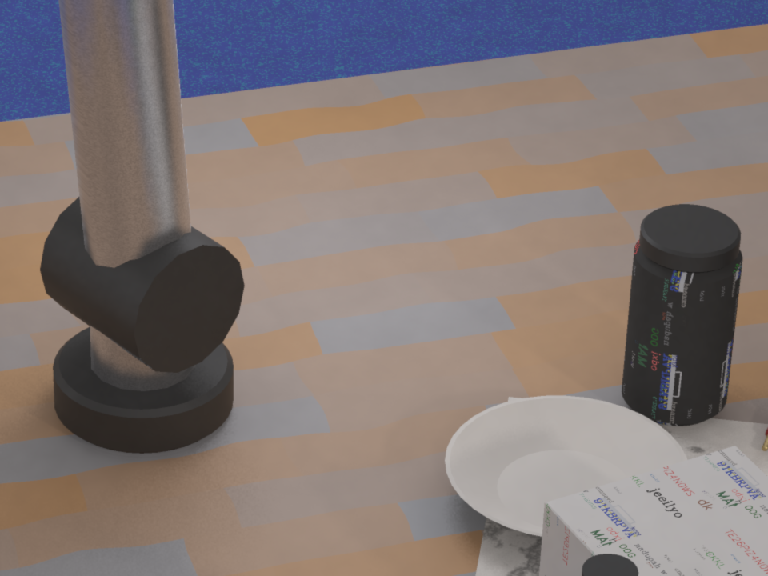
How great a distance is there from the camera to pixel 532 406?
6.409 feet

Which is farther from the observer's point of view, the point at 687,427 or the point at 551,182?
the point at 551,182

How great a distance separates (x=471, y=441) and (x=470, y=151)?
41.2cm

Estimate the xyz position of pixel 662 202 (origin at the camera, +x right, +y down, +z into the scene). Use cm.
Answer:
(20.9, -6.5, 222.6)

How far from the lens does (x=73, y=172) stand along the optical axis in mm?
2235

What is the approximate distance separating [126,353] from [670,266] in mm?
356

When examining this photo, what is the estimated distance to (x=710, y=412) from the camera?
1971 millimetres

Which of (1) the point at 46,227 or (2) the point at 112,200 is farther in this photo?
(1) the point at 46,227

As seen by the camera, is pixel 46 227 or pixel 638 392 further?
pixel 46 227

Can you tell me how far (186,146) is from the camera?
2.27m

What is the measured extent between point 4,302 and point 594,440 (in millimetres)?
436

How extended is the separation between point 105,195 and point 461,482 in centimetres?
28.9

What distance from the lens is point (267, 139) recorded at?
2286mm

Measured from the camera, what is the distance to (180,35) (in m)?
4.11

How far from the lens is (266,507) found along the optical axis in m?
1.89

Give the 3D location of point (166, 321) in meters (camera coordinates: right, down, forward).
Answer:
(-0.139, 0.021, 1.886)

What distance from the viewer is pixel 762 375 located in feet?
6.67

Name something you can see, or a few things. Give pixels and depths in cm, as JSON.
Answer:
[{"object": "plate", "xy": [550, 454], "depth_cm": 193.7}]
